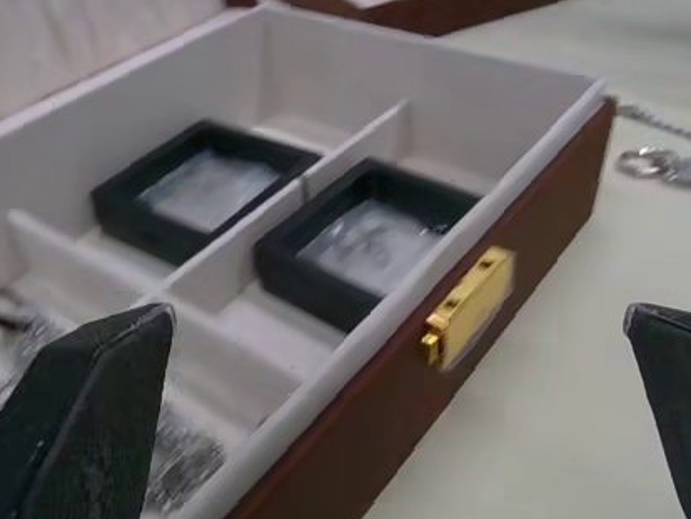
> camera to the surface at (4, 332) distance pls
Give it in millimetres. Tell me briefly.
Depth: 224 mm.
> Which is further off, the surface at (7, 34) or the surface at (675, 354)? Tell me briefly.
Farther: the surface at (7, 34)
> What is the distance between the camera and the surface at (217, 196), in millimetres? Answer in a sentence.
It's roughly 277 mm from the lens.
